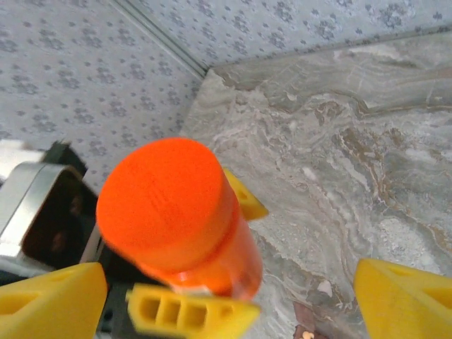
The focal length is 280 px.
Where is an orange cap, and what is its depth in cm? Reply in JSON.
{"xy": [165, 203], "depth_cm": 9.5}
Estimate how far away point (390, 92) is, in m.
0.428
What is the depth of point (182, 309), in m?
0.131
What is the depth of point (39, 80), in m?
0.606
